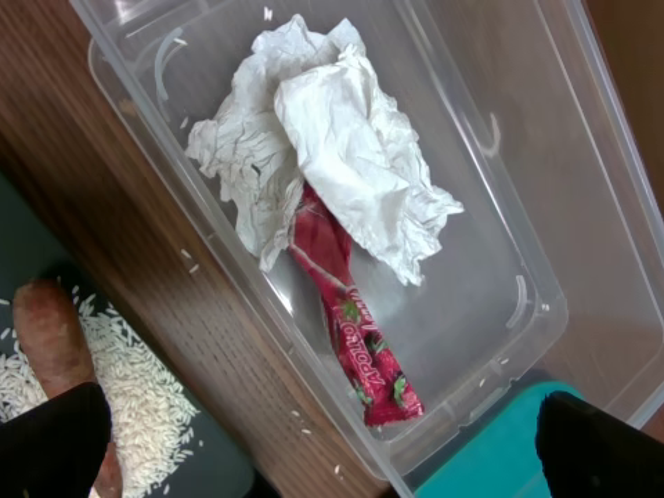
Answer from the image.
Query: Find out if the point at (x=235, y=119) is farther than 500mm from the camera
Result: No
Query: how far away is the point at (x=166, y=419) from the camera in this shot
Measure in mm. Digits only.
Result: 249
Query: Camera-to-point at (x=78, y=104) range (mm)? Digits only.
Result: 223
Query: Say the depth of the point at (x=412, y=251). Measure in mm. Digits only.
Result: 252
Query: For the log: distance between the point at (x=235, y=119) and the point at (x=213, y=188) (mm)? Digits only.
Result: 38
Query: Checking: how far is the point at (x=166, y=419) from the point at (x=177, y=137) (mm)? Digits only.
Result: 155
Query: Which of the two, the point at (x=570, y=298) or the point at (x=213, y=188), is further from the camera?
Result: point at (x=570, y=298)
